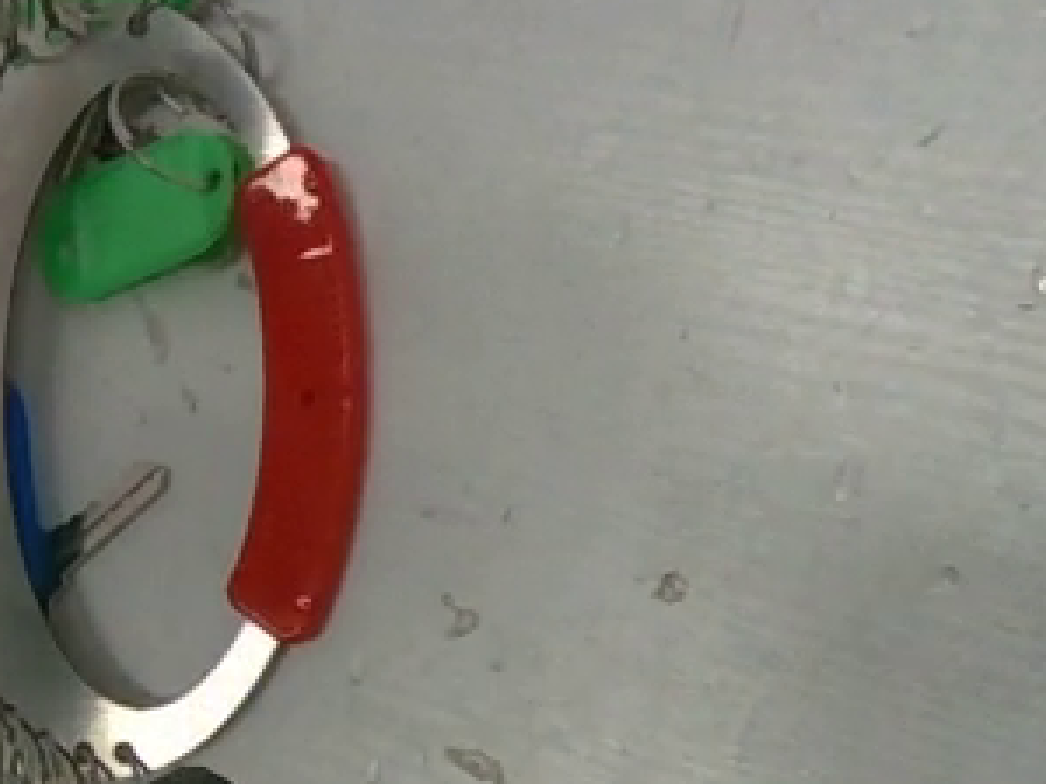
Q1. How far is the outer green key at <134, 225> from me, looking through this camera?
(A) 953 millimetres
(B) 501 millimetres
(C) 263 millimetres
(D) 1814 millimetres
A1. (C) 263 millimetres

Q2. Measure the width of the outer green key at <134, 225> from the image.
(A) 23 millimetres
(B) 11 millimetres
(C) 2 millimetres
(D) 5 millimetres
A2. (A) 23 millimetres

